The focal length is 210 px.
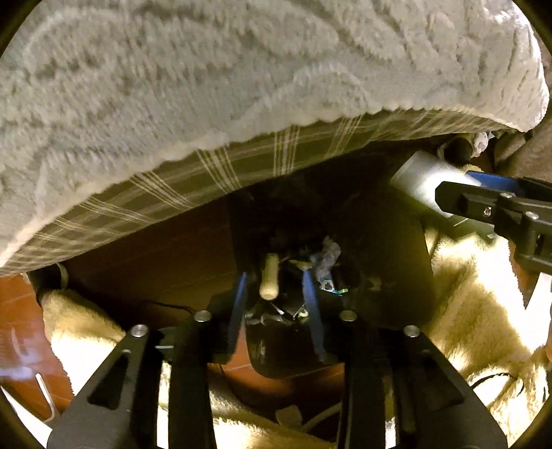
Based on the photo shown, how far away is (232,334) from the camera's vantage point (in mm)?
79

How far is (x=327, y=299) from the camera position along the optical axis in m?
0.094

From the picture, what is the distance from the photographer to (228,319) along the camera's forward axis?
84mm

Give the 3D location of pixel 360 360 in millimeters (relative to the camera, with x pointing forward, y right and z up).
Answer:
(54, 26, -43)

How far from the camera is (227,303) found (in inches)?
3.69

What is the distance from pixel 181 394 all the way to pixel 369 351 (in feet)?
0.201

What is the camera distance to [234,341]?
0.257 feet

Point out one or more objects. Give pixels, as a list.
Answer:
- reddish wooden floor (19,311)
- small cream cylinder (270,281)
- dark bin (381,276)
- fluffy white blanket (242,67)
- dark cable (168,305)

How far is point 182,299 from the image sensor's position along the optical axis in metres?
0.302

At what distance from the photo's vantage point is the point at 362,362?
0.053 meters

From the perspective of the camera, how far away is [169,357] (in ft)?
0.215

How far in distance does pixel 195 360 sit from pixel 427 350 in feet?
0.263

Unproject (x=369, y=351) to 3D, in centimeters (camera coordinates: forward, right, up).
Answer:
(5.9, 3.2, -4.3)
